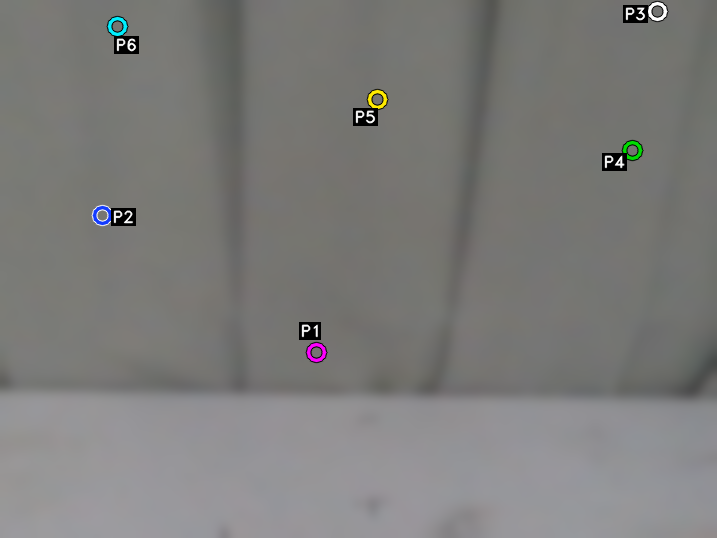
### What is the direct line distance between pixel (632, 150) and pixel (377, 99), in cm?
13.4 centimeters

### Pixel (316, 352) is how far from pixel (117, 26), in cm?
21.7 centimeters

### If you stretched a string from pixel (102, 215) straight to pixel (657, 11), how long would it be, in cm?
29.5 centimeters

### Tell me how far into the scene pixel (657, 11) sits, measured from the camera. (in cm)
50.0 centimeters

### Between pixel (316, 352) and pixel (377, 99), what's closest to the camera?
Pixel (377, 99)

